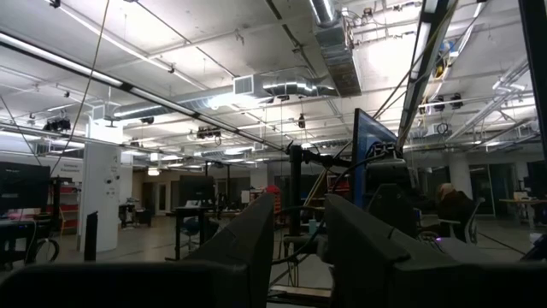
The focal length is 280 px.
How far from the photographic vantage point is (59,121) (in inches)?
177.90

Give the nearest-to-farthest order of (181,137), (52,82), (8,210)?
(8,210), (52,82), (181,137)

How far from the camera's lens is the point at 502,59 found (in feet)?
11.205

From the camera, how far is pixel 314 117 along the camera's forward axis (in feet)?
16.956

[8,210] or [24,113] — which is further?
[24,113]

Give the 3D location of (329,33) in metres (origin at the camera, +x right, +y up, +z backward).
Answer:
(0.479, 1.102, -2.470)

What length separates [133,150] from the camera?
17.109ft

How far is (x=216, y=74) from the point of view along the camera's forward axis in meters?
3.701

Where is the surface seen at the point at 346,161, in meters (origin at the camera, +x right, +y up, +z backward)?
(0.360, -0.023, -1.413)

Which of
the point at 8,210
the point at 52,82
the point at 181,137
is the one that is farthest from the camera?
the point at 181,137

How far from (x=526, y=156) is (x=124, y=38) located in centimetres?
609.5

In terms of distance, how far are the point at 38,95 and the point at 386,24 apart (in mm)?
4675

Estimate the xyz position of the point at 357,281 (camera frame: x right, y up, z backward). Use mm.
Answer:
(22, -34, -75)

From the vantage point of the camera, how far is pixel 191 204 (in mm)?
4053

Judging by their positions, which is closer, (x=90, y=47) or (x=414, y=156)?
(x=90, y=47)

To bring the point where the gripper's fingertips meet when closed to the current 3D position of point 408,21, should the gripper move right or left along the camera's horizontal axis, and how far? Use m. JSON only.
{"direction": "right", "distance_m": 1.302}

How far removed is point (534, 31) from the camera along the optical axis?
2.048 ft

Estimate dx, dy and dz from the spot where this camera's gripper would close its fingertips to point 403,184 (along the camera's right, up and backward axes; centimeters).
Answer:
(17.8, -2.2, -29.7)

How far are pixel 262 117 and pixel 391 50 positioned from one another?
2.483 meters

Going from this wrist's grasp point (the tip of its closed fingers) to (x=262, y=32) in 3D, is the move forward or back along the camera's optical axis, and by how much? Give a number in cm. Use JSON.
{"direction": "forward", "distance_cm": 282.2}

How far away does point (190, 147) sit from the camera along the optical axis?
17.386 ft

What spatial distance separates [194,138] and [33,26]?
114.25 inches

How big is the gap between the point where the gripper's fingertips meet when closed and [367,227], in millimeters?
37

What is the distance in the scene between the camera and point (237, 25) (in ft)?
9.254

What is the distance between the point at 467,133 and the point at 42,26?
6.062 metres

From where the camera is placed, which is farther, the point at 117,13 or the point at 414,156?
the point at 414,156

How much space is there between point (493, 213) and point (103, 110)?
6417 millimetres
